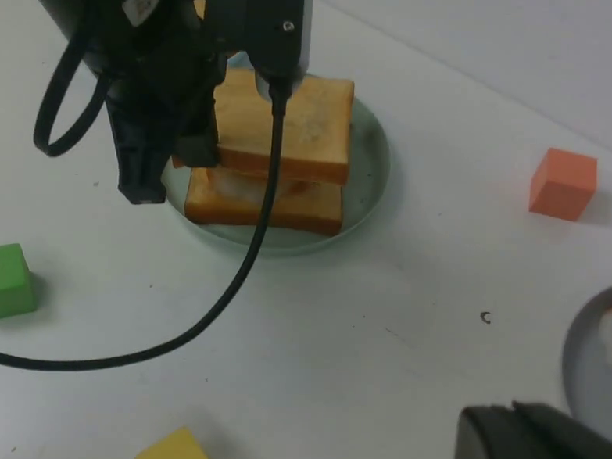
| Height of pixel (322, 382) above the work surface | 0 millimetres |
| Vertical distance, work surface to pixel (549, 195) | 21 millimetres |
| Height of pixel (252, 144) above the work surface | 61 millimetres |
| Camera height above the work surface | 426 millimetres |
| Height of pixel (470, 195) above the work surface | 0 millimetres |
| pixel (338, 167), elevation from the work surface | 68 millimetres |
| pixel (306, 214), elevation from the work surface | 22 millimetres |
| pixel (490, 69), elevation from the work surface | 15 millimetres |
